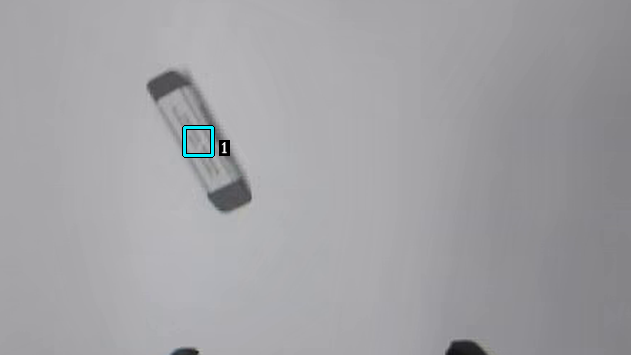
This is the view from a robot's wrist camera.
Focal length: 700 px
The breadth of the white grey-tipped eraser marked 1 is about 0.020 metres.
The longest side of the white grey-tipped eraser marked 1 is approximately 0.064 metres.
